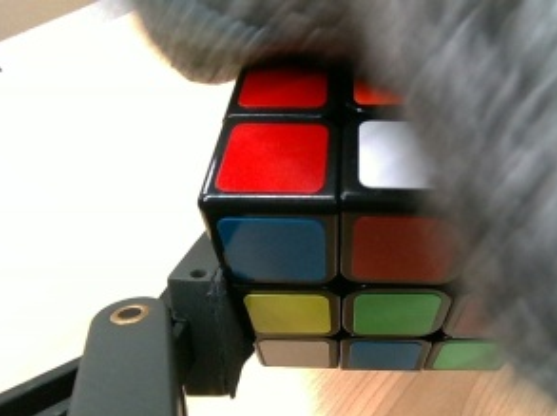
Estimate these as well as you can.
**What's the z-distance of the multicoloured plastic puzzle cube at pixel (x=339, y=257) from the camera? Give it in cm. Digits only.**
8.0

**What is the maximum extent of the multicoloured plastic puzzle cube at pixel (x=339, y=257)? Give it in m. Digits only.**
0.083

